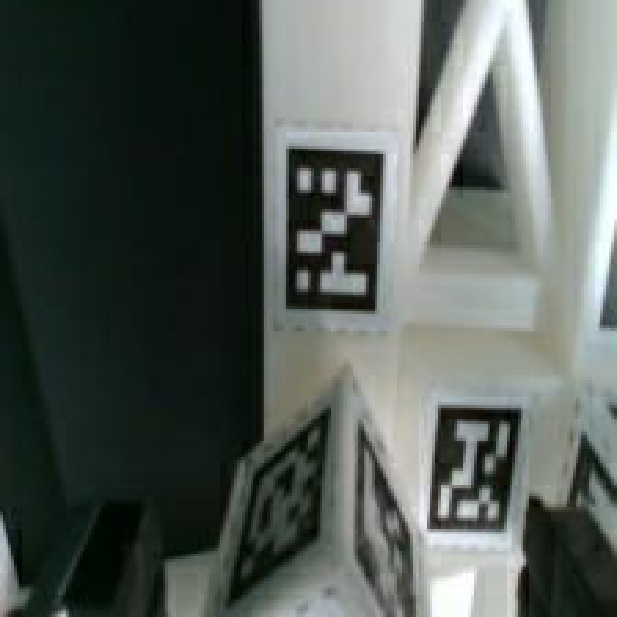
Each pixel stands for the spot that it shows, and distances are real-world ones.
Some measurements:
measured distance the spot at (31, 329) to the spot at (414, 70): 19.1 cm
camera-nearest of the spot at (326, 414) and the spot at (513, 166): The spot at (326, 414)
the spot at (196, 453) camera range: 21.9 cm
farther one between the spot at (155, 64) and the spot at (414, 70): The spot at (155, 64)
